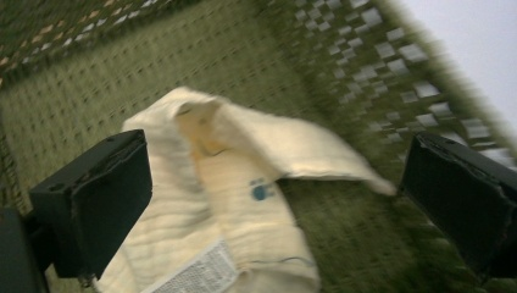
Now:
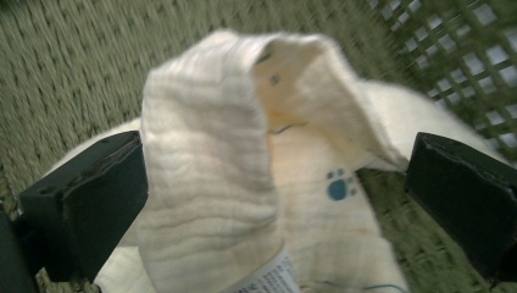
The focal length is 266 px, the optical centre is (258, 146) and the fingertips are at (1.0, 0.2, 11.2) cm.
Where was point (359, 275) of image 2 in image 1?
[278, 253]
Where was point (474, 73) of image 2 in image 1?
[347, 108]
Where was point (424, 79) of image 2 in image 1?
[329, 112]
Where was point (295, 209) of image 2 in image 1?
[229, 207]
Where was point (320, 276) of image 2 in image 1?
[251, 256]
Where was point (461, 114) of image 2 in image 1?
[348, 134]
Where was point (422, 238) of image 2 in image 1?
[335, 229]
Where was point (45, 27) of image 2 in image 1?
[56, 87]
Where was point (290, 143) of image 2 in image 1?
[223, 161]
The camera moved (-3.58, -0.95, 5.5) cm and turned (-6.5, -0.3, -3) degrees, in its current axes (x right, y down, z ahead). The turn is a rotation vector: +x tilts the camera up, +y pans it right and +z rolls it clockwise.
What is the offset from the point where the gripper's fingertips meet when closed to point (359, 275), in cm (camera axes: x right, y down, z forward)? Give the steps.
Match in image 1: (278, 253)
Lens distortion: small
Corrected for the turn = (278, 253) rotated by (6.5, 0.3, 3) degrees = (274, 220)
Parallax in x = 274 - 359 = -85 px
Pixels from centre = 274 - 258 = 16 px
Depth = (focal length · move right - pixels from centre · move ahead) / parallax = (266 · (-3.58) - 16 · 5.5) / (-85) = (-952.28 - 88) / (-85) = -1040.28 / (-85) = 12.2 cm
Right of the camera = (x - centre x) · depth / focal length = (359 - 258) · 12.2 / 266 = 4.6 cm
Down from the camera = (y - centre y) · depth / focal length = (275 - 146) · 12.2 / 266 = 5.9 cm
Offset = (right, down, depth) - fingertips = (4.6, 5.9, 12.2) - (1.0, 0.2, 11.2) = (3.6, 5.7, 1.0) cm
Between the fingers? no
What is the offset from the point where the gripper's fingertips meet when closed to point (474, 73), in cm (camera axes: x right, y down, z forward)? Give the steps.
Match in image 1: (347, 108)
Lens distortion: small
Corrected for the turn = (347, 108) rotated by (6.5, 0.3, 3) degrees = (353, 81)
Parallax in x = 353 - 474 = -121 px
Pixels from centre = 353 - 258 = 95 px
Depth = (focal length · move right - pixels from centre · move ahead) / parallax = (266 · (-3.58) - 95 · 5.5) / (-121) = (-952.28 - 522.5) / (-121) = -1474.78 / (-121) = 12.2 cm
Right of the camera ≈ 10.1 cm
Down from the camera ≈ -3.4 cm
Offset = (right, down, depth) - fingertips = (10.1, -3.4, 12.2) - (1.0, 0.2, 11.2) = (9.1, -3.6, 1.0) cm
Between the fingers? no
